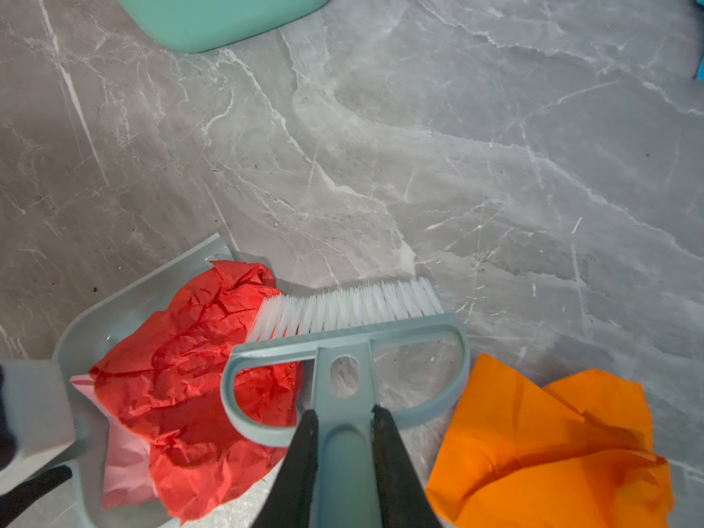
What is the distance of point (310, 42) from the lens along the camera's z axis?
0.234 m

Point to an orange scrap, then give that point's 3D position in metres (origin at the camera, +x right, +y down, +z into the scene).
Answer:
[541,443], at (0.094, 0.083, 0.152)

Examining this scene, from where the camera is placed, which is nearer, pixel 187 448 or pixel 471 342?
pixel 187 448

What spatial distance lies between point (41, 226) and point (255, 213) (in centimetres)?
16.8

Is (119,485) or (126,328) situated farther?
(126,328)

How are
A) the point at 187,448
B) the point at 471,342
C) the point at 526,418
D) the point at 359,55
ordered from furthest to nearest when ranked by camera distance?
the point at 359,55 > the point at 471,342 > the point at 526,418 > the point at 187,448

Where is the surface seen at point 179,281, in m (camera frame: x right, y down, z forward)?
(-0.117, 0.011, 0.199)

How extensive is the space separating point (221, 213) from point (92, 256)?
0.099 metres

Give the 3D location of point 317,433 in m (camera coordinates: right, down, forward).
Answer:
(-0.009, 0.041, 0.077)

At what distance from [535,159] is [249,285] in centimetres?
19.7

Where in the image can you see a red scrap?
(189, 379)

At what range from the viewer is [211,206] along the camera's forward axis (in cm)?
21.0

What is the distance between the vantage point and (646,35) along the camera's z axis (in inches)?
8.26

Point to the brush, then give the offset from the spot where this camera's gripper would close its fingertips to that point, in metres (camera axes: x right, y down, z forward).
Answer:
[345,338], offset (0.001, -0.020, 0.023)

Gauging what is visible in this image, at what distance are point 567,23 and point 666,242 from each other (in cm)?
16.1

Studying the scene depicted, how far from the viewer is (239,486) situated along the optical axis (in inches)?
5.35

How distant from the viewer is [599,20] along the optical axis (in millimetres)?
216

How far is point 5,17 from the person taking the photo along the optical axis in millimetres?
274

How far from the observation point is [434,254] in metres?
0.189

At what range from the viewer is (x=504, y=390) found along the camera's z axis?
155 millimetres
